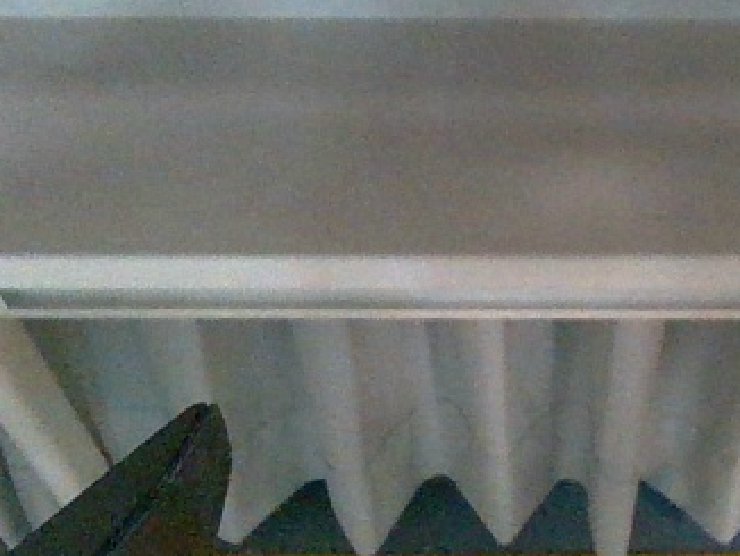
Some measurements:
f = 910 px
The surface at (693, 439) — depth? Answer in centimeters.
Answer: 78.7 cm
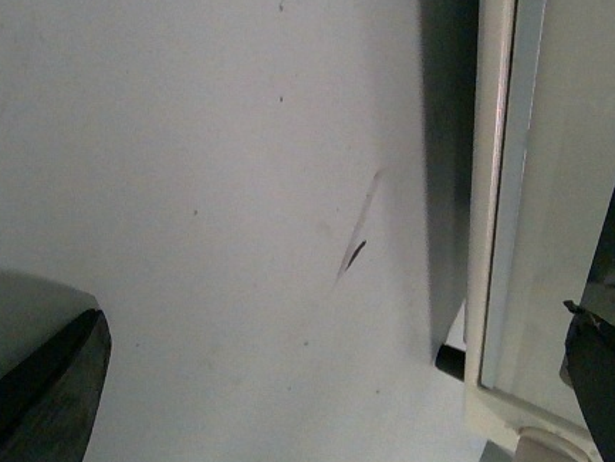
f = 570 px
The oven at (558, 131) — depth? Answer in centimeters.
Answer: 16.9 cm
